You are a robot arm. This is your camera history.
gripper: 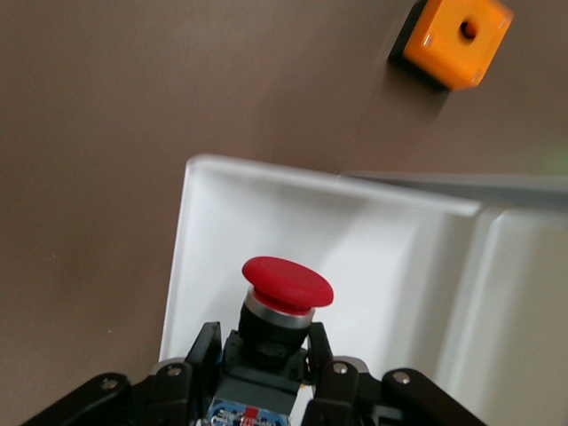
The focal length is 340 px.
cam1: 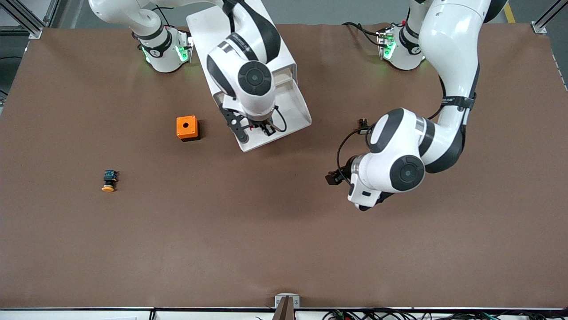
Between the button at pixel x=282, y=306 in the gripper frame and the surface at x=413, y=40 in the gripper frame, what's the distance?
0.317m
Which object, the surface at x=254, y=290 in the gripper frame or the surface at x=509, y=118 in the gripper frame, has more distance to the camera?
the surface at x=509, y=118 in the gripper frame
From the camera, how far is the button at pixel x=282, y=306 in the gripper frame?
0.128m
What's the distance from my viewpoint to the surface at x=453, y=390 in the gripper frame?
0.203m
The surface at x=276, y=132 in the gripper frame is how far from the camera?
0.361m
